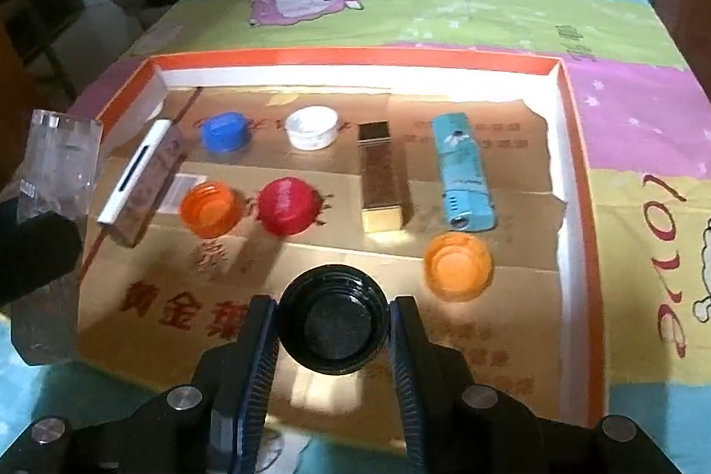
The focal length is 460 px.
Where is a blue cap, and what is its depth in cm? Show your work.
Pixel: (226, 131)
Endpoints: (201, 135), (248, 129)
Apparent span = sqrt((248 - 201)^2 + (135 - 129)^2) = 47 px
True span: about 3.0 cm
Depth = focal length * true span / apparent span = 460 * 3.0 / 47 = 29.4 cm
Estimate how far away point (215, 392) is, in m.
0.081
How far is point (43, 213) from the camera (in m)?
0.118
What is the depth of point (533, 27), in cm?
35.0
